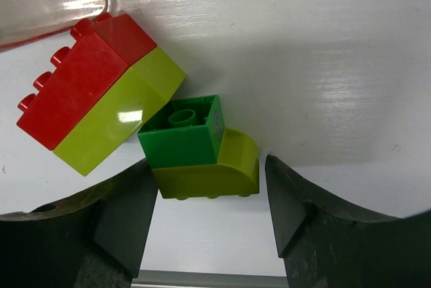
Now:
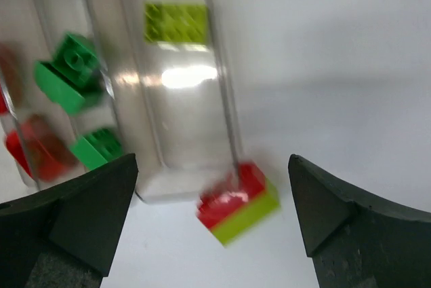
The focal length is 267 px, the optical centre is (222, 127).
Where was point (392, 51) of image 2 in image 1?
out of view
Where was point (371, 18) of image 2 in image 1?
out of view
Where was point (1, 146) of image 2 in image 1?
out of view
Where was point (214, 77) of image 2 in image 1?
out of view
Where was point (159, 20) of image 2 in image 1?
out of view
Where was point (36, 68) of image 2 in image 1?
out of view
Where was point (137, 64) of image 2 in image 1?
out of view
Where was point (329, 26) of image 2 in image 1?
out of view
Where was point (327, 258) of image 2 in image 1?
on the gripper
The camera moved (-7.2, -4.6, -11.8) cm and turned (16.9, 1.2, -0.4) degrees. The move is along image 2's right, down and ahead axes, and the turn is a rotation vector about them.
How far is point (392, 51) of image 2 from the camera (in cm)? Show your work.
Match in image 1: out of view, so can't triangulate
Estimated depth ≈ 21.1 cm
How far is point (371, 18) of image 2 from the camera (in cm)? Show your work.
Match in image 1: out of view, so can't triangulate
Estimated depth ≈ 20.7 cm
